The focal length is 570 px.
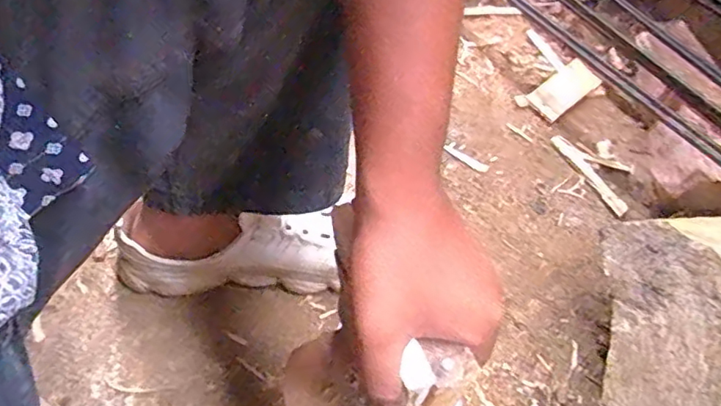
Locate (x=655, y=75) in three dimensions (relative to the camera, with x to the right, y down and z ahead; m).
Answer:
(0.396, -0.170, 0.766)

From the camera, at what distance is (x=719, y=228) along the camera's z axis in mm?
504

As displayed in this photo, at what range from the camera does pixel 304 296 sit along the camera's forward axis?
609 mm

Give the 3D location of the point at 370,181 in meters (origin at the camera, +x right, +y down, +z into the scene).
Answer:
(0.005, -0.011, 0.292)

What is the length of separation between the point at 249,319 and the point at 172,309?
0.260ft

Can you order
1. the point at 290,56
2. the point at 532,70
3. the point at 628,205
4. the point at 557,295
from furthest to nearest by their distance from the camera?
the point at 532,70 → the point at 628,205 → the point at 557,295 → the point at 290,56

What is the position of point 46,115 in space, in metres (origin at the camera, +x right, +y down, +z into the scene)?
(-0.165, -0.046, 0.301)

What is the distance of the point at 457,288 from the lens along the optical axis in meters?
0.306

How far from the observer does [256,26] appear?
0.322 m

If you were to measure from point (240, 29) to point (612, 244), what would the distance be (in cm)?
40.5

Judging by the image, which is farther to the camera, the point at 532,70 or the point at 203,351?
the point at 532,70

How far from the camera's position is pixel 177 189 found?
1.553ft

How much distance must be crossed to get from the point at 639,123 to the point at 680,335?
0.406 meters

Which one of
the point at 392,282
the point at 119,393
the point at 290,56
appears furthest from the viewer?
the point at 119,393

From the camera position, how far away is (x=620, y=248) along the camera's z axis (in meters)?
0.539

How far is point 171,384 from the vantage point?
0.548 meters

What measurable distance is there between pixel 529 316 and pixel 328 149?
1.022ft

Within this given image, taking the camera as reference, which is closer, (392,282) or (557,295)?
(392,282)

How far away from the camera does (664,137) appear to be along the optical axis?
73.8 centimetres

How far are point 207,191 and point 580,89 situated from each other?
57.6cm

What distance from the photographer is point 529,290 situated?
2.067 ft

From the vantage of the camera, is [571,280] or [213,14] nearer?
[213,14]

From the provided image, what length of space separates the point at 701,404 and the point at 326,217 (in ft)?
1.169
